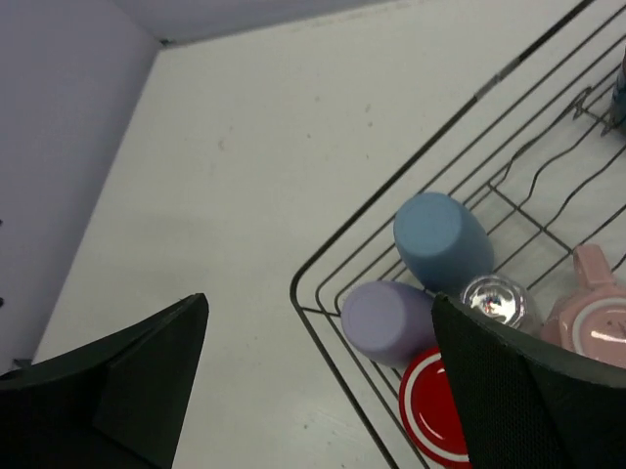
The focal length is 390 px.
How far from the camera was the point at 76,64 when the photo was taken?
0.743 m

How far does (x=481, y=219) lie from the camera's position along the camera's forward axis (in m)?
0.398

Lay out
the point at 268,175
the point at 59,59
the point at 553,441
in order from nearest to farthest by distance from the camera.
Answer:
the point at 553,441 → the point at 268,175 → the point at 59,59

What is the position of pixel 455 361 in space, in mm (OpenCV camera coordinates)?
(43, 38, 121)

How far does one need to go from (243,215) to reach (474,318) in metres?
0.485

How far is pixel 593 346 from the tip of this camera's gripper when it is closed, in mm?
171

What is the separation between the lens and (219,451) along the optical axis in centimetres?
46.4

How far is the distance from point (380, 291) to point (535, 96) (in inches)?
11.59

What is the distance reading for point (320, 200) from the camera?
50.5 centimetres

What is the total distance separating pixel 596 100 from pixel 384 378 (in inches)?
13.82

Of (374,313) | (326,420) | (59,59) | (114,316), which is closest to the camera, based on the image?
(374,313)

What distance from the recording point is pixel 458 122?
44.3cm

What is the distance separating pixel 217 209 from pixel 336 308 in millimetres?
266

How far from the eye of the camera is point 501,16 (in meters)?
0.459

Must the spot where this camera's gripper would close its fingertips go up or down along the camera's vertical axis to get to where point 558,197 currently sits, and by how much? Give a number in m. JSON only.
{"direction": "up", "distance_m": 0.059}

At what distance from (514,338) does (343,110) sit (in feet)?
1.592

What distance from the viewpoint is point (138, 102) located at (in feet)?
2.695

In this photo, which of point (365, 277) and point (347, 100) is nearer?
point (365, 277)

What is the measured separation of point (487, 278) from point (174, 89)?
71.6cm

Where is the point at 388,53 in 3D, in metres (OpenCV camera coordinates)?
(0.093, -0.258, 0.525)

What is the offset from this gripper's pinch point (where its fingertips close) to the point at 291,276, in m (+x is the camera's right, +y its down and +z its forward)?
(-0.035, 0.027, 0.340)

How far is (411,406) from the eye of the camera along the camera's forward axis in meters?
0.274

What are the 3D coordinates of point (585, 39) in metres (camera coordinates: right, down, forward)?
(0.278, -0.212, 0.400)

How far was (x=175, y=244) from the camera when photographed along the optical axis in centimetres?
61.8

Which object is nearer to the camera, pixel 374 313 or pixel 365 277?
pixel 374 313

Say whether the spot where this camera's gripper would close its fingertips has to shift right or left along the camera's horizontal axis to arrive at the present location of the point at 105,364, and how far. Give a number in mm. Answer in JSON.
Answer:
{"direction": "left", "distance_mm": 43}

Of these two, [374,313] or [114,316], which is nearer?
[374,313]
